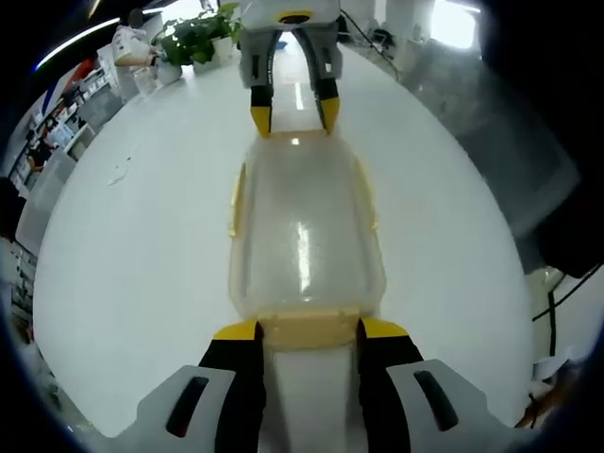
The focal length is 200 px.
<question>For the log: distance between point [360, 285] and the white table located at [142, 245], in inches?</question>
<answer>approximately 9.0 in</answer>
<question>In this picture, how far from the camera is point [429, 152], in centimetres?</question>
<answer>approximately 22.3 cm</answer>
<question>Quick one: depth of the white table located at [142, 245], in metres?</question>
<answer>approximately 0.168 m</answer>
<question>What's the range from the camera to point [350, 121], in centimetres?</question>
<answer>approximately 25.3 cm</answer>
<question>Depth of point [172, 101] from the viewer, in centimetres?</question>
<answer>approximately 37.9 cm</answer>
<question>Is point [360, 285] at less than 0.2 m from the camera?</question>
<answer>yes</answer>
